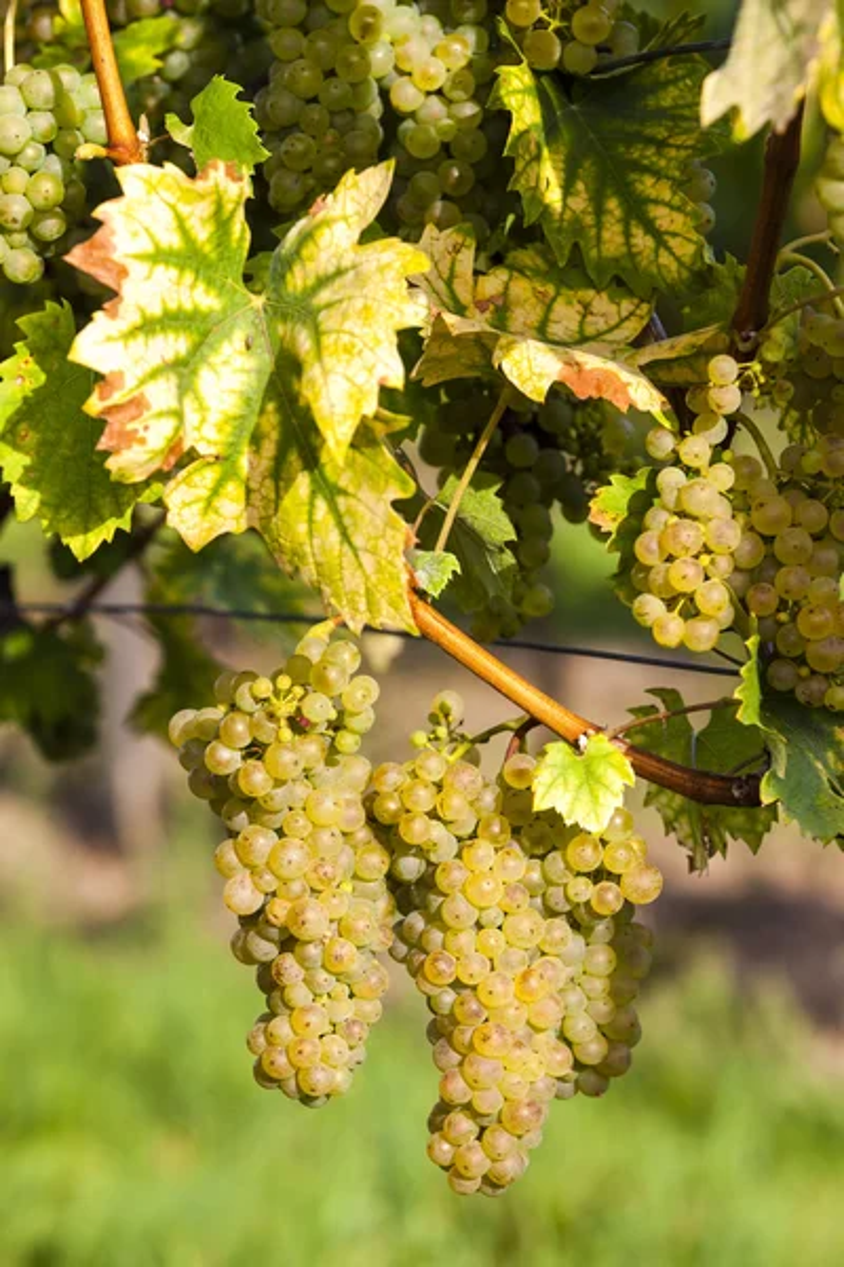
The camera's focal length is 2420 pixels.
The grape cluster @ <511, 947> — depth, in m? 0.800
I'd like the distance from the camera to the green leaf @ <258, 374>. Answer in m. 0.743
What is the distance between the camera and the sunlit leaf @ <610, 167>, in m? 0.821
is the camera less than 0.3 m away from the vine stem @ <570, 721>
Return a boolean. false
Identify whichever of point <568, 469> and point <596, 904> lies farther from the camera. point <568, 469>
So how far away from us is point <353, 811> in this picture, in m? 0.795
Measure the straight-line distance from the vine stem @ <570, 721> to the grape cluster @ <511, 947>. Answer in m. 0.087
